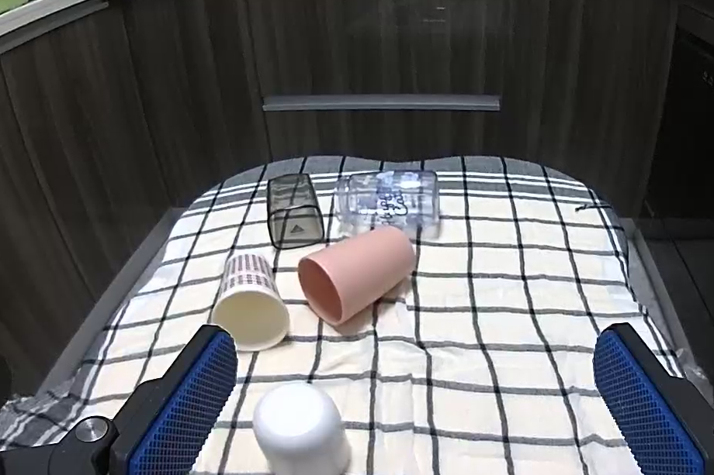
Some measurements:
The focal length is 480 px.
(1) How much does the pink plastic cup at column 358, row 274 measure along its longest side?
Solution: 0.124 m
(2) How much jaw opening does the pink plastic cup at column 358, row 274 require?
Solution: 0.069 m
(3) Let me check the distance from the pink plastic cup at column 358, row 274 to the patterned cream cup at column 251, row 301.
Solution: 0.104 m
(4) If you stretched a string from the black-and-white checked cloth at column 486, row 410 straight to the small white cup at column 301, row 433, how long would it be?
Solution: 0.163 m
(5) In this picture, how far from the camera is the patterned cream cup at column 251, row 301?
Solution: 0.411 m
